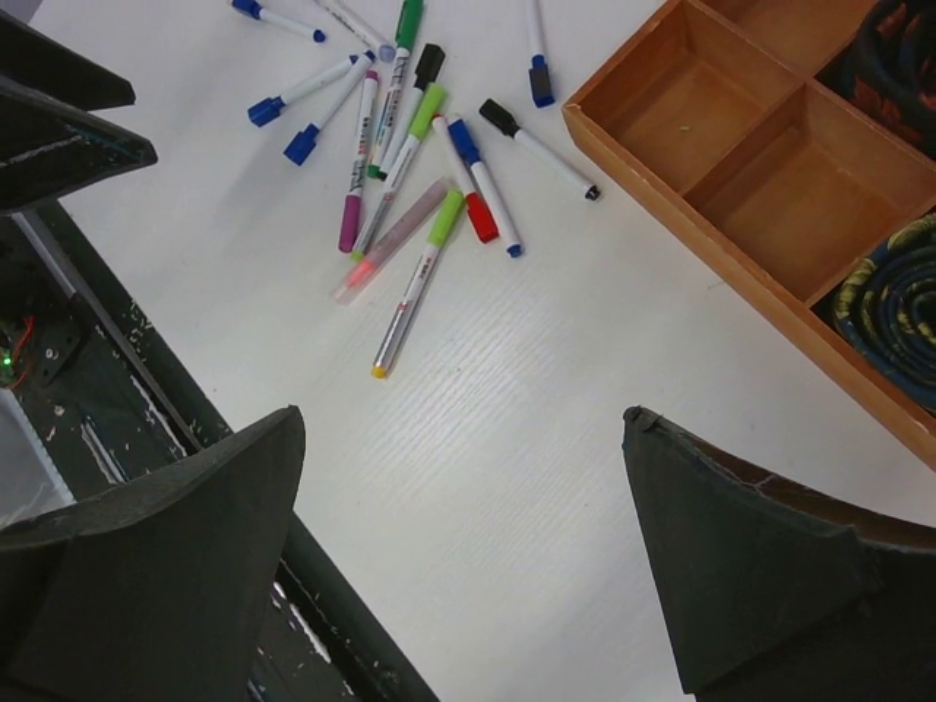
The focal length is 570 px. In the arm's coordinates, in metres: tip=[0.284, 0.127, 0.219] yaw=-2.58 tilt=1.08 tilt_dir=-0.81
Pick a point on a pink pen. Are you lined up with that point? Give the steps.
Pink pen: pixel (353, 204)
Going straight down, the gripper lands at: (587, 431)
Offset right in the picture: about -0.162 m
Offset up in the picture: about 0.167 m
Picture right, in the arm's axes = (cos(yaw), sin(yaw)) = (cos(-2.58), sin(-2.58)) = (-0.846, -0.533)
Picture up, in the arm's axes = (-sin(yaw), cos(yaw)) = (0.533, -0.846)
Move = offset right * picture right + offset up * picture up = -0.162 * (-0.846, -0.533) + 0.167 * (0.533, -0.846) = (0.226, -0.055) m
Target = tip + move = (0.284, 0.127) + (0.226, -0.055) = (0.510, 0.072) m
Length of the move = sqrt(0.226^2 + (-0.055)^2) = 0.233 m
Lined up (within 0.02 m)? 0.233 >= 0.02, so no
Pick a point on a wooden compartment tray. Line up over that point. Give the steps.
Wooden compartment tray: pixel (710, 116)
Going straight down, the gripper lands at: (587, 431)
Offset right in the picture: about 0.081 m
Offset up in the picture: about 0.187 m
Picture right, in the arm's axes = (cos(yaw), sin(yaw)) = (cos(-2.58), sin(-2.58)) = (-0.846, -0.533)
Picture up, in the arm's axes = (-sin(yaw), cos(yaw)) = (0.533, -0.846)
Move = offset right * picture right + offset up * picture up = 0.081 * (-0.846, -0.533) + 0.187 * (0.533, -0.846) = (0.031, -0.201) m
Target = tip + move = (0.284, 0.127) + (0.031, -0.201) = (0.315, -0.074) m
Length of the move = sqrt(0.031^2 + (-0.201)^2) = 0.203 m
Already lined up (within 0.02 m)? 0.203 >= 0.02, so no
